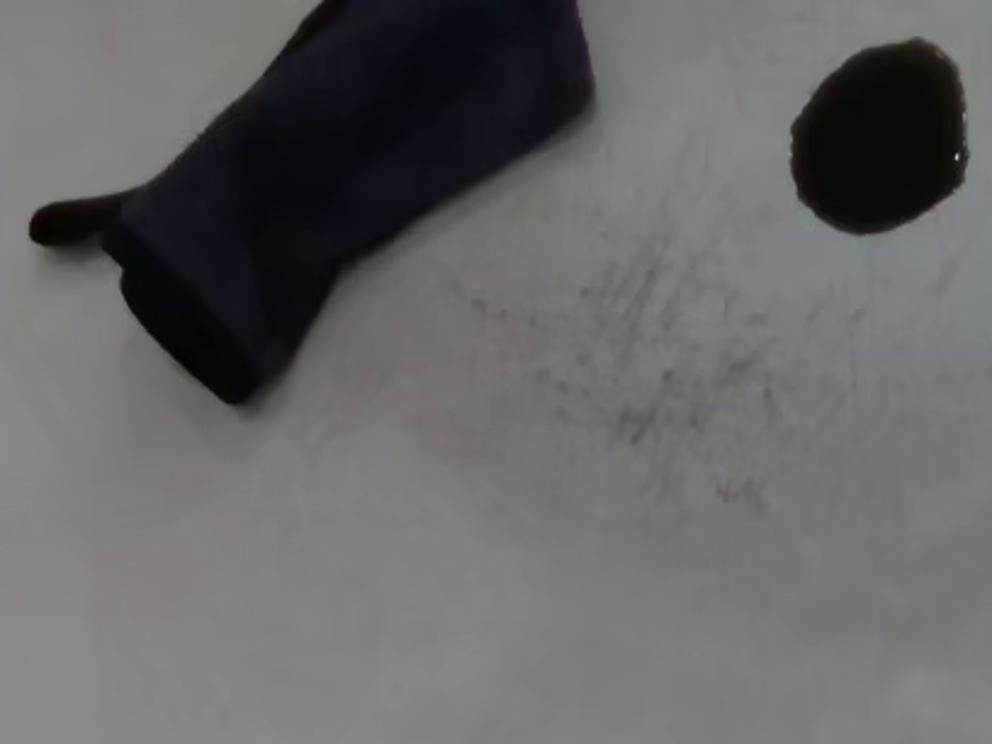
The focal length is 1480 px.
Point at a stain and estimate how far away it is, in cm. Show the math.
Pixel: (876, 134)
Edge pixels: (792, 157), (966, 122)
Apparent size = √((966 - 792)² + (157 - 122)²) = 177 px
Real size ≈ 3.4 cm
Distance = focal length · real size / apparent size = 1480 · 3.4 / 177 = 28.4 cm
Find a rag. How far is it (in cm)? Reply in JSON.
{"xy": [344, 144], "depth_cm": 32.0}
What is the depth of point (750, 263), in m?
0.28
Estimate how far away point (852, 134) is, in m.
0.28
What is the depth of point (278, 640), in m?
0.31
